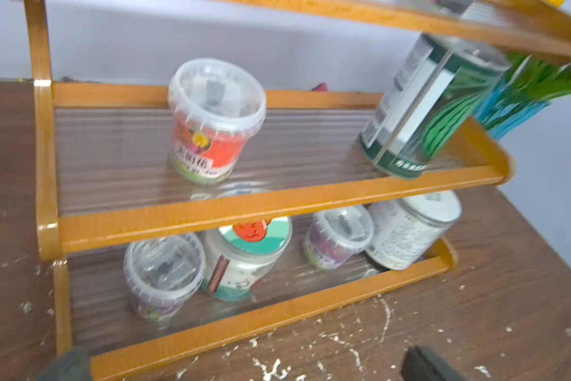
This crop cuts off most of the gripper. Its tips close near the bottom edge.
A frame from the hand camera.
Prompt: My camera shows the green-striped tin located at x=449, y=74; should I move up or down in this frame to point straight at it?
Response: up

Prompt: Where does the green-striped tin sit laterally compared with the fingertips?
Response: right 6.5 inches

Prompt: How far in the gripper's pointing direction does the green-striped tin lie beyond the fingertips?
Response: ~8.6 inches

